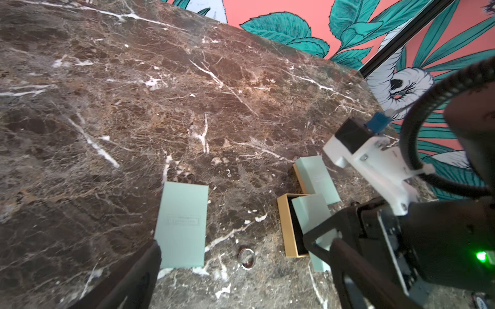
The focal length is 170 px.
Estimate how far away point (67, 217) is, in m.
0.175
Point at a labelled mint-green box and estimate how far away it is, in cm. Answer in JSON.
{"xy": [310, 205], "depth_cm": 24.0}
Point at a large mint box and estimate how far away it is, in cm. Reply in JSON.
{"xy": [181, 222], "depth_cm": 18.6}
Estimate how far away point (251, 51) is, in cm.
44.7
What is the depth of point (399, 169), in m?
0.155
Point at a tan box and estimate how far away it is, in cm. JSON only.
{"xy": [296, 250], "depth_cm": 22.9}
